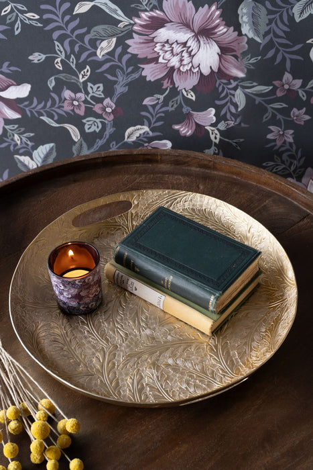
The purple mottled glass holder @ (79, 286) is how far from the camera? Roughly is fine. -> 908mm
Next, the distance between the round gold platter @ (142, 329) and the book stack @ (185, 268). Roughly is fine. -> 97mm
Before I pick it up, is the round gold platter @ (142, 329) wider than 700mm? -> no
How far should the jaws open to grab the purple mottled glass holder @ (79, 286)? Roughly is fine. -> 64mm
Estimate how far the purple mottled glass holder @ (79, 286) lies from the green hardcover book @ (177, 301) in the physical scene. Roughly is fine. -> 126mm
